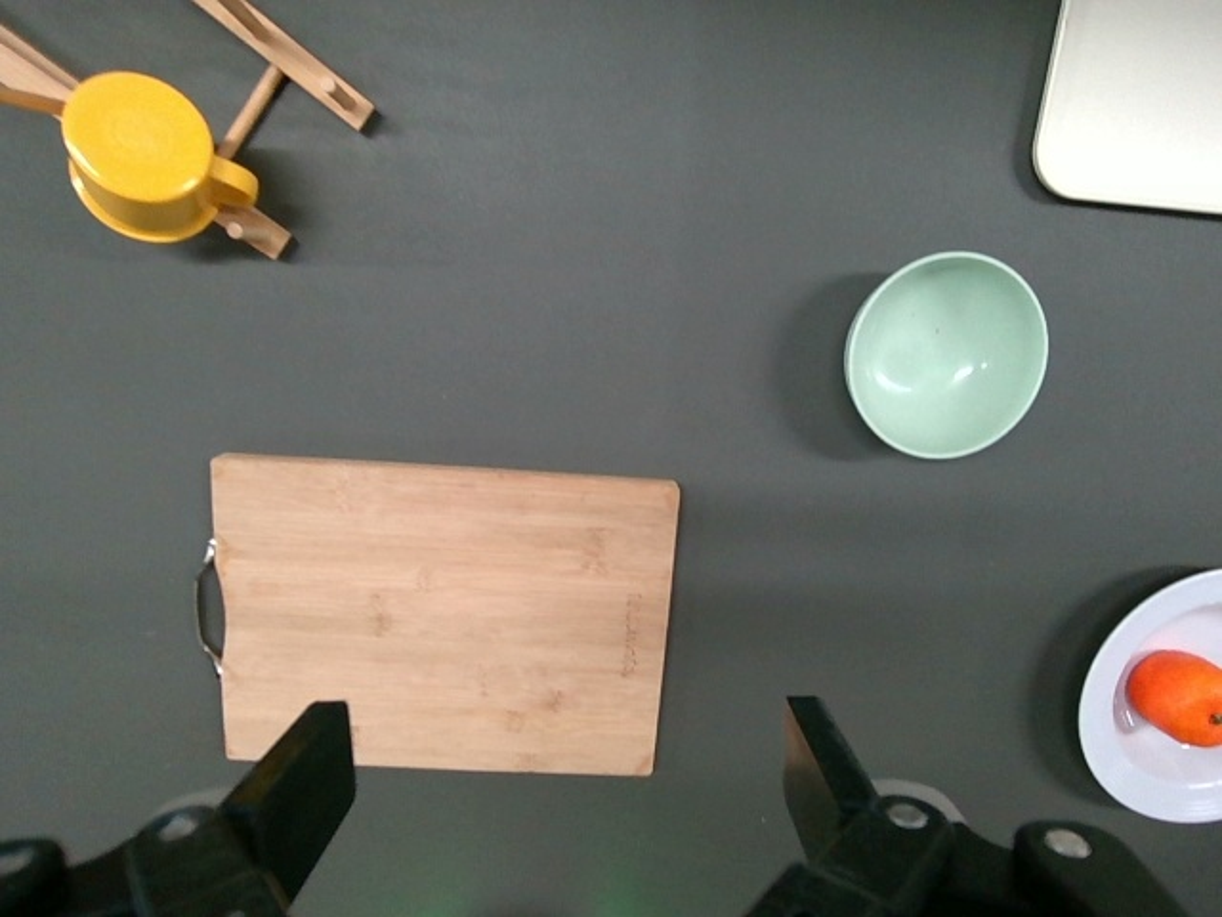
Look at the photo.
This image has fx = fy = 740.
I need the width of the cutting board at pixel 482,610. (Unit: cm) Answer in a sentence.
Side to side, the width of the cutting board at pixel 482,610 is about 32.5 cm.

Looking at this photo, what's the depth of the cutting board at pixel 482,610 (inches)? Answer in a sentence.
The distance from the camera to the cutting board at pixel 482,610 is 21.5 in.

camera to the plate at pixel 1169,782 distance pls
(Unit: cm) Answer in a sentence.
The plate at pixel 1169,782 appears at a camera distance of 59.7 cm.

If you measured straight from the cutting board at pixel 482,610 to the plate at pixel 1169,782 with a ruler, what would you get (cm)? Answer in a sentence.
As the crow flies, the cutting board at pixel 482,610 to the plate at pixel 1169,782 is 57.2 cm.

